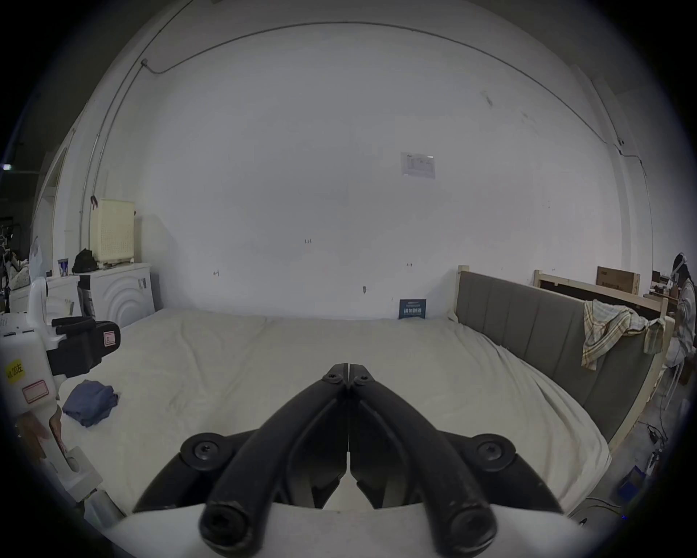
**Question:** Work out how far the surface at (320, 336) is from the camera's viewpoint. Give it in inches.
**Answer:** roughly 37.1 inches

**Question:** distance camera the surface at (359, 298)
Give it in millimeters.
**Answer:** roughly 1243 millimeters

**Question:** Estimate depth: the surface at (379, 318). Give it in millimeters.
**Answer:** roughly 1263 millimeters

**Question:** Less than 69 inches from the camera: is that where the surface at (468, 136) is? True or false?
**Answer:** true

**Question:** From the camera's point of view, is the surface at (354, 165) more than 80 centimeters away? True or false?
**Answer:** true

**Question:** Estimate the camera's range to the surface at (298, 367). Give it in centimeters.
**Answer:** roughly 66.9 centimeters

